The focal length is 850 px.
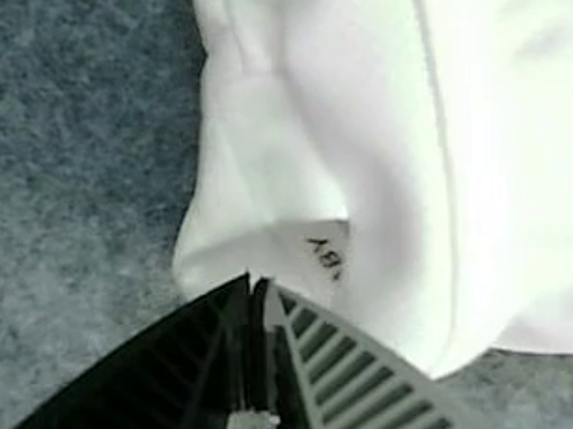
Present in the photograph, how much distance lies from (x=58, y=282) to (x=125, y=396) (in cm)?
3.9

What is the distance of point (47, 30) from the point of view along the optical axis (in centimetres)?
12.3

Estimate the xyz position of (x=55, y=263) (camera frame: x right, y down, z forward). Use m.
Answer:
(-0.037, 0.008, 0.136)

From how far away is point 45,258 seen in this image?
135 mm

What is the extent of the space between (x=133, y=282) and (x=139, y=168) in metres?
0.019

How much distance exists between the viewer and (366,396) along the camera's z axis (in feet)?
0.332

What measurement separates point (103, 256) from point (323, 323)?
41 millimetres

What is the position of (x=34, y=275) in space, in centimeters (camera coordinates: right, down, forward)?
(-4.0, 1.0, 13.6)

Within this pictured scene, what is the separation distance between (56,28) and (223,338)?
2.02 inches

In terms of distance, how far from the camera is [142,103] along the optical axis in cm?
12.8

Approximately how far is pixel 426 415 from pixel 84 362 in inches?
2.58

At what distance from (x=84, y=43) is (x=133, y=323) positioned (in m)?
0.046

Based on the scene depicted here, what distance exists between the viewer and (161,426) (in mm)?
99

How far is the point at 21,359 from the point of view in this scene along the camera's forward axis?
14.1 cm

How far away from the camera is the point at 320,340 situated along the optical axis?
113 mm

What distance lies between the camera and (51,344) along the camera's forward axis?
14.0 centimetres

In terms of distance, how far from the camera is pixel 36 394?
0.470 feet

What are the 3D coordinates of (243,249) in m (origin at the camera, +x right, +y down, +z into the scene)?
(-0.006, 0.005, 0.128)
